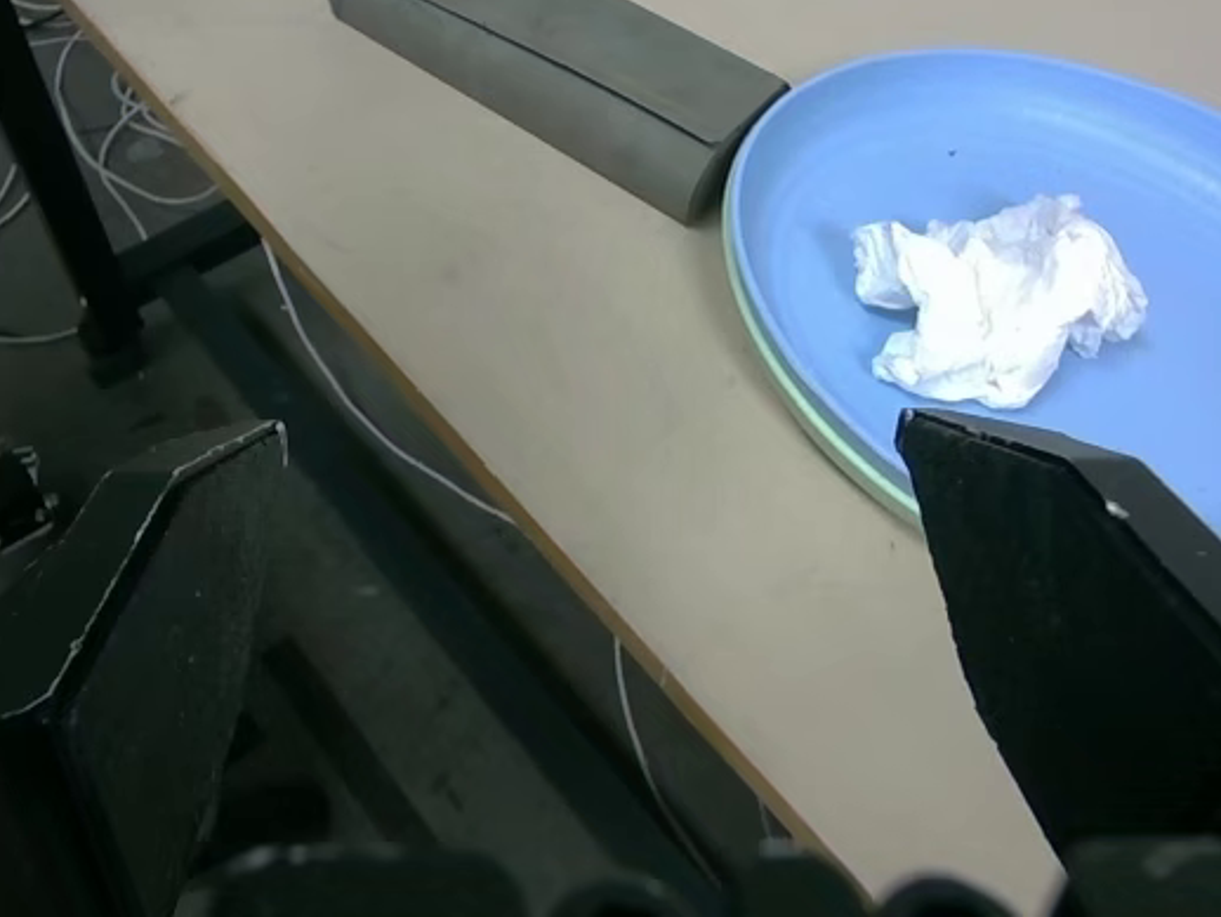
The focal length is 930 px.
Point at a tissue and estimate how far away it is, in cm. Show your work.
Location: (998, 298)
Edges: (914, 320), (1140, 283)
Size in pixels = √((1140 − 914)² + (320 − 283)²) = 229 px
Actual size ≈ 5.8 cm
Distance from the camera = focal length × actual size / size in pixels = 930 × 5.8 / 229 = 23.6 cm
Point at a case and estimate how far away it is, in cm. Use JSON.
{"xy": [545, 50], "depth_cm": 28.1}
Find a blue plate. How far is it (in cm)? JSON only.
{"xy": [965, 140], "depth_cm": 28.6}
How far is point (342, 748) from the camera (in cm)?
80.5
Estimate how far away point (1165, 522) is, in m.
0.07
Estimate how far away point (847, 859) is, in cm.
18.4
